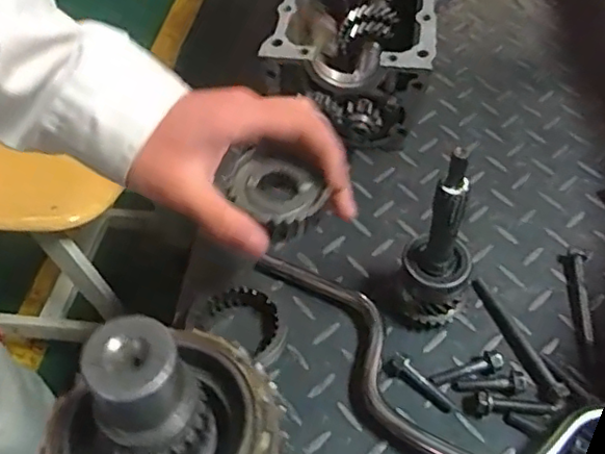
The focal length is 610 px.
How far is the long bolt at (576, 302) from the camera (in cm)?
44.4
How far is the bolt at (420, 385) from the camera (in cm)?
40.2
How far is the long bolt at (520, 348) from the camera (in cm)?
42.3
